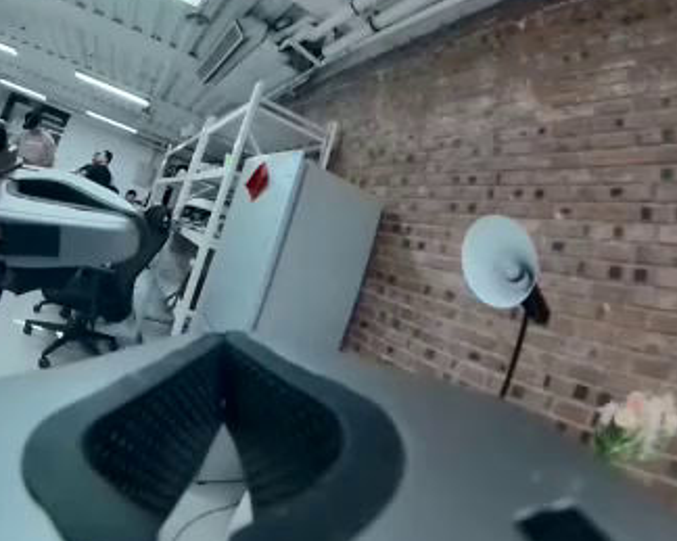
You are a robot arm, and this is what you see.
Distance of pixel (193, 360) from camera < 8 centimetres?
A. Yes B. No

B

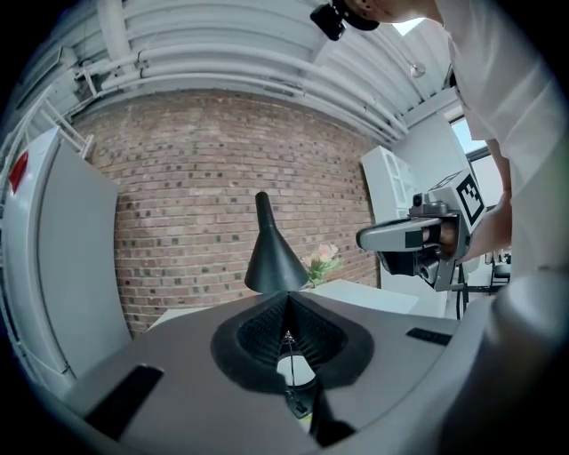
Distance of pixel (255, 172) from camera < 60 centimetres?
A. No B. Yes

A

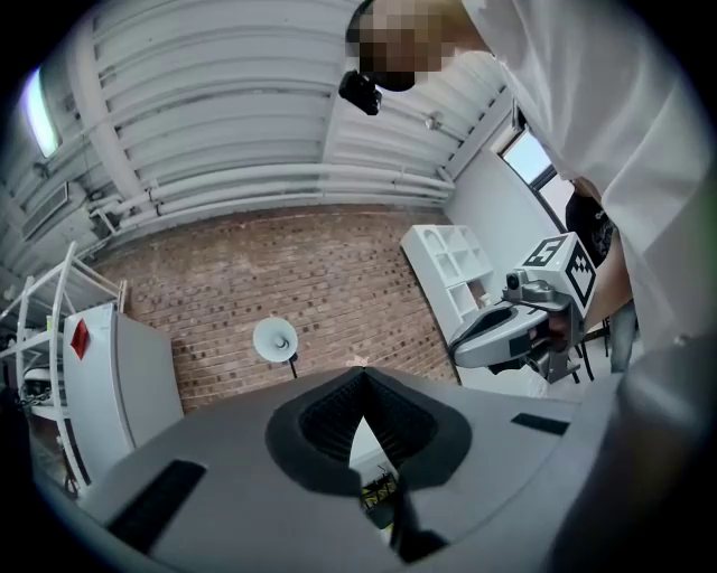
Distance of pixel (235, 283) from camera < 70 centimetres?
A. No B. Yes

A

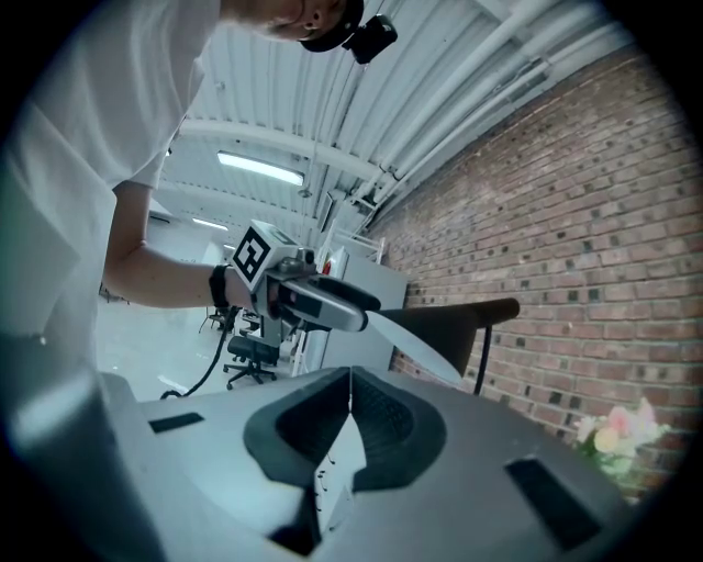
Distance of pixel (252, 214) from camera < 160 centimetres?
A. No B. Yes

A

